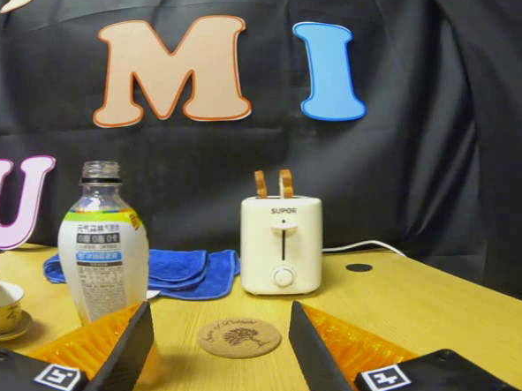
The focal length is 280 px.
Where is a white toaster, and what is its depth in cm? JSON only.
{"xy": [280, 225], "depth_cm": 39.9}
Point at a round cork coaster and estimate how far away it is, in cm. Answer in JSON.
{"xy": [237, 338], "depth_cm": 27.8}
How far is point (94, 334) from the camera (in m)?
0.098
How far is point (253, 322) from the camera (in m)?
0.316
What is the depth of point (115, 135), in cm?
63.8
